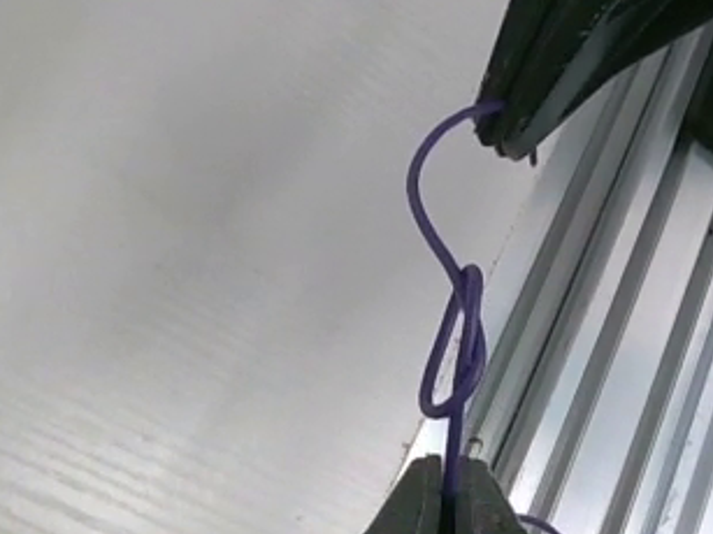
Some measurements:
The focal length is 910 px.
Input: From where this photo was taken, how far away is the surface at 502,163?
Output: 36.7 cm
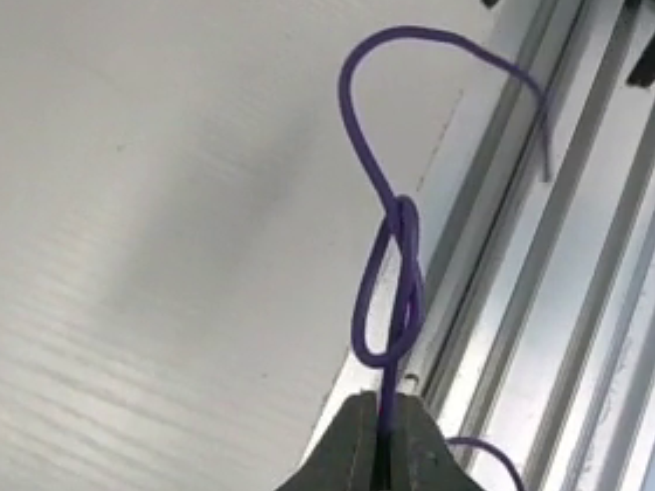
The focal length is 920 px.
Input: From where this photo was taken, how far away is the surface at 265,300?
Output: 32.6 cm
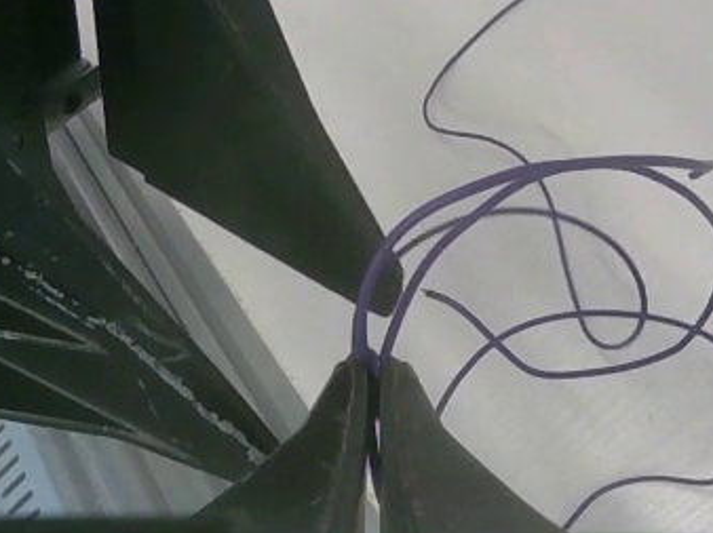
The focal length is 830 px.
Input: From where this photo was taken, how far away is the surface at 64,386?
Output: 14.5 cm
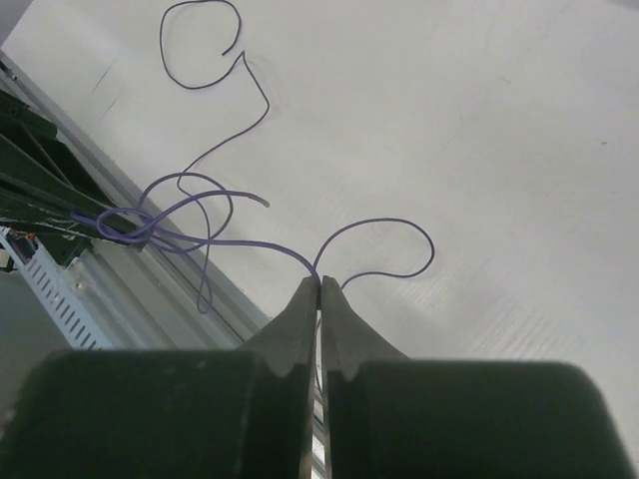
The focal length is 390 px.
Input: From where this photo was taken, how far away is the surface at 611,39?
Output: 28.2 cm
